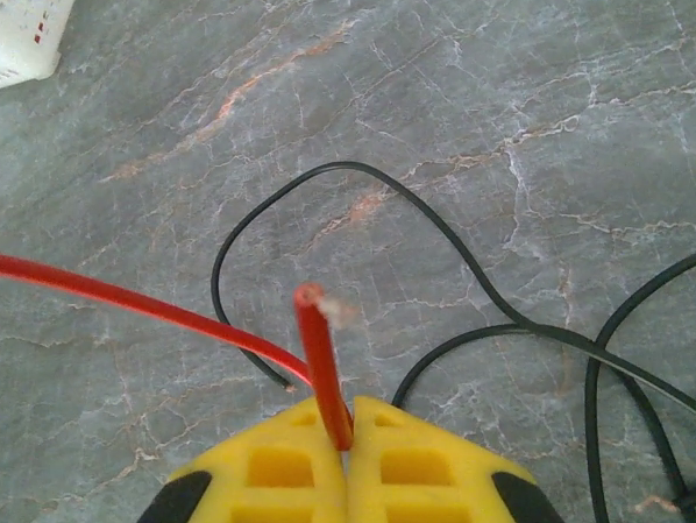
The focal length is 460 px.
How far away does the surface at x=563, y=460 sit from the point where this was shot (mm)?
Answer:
138 millimeters
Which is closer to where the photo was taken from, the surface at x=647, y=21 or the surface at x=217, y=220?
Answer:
the surface at x=647, y=21
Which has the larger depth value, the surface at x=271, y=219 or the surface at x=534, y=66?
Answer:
the surface at x=271, y=219
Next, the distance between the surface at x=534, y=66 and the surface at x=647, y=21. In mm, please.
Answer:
41 millimeters
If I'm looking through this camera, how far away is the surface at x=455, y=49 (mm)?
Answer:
198 millimeters
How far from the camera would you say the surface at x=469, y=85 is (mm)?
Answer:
189 millimeters
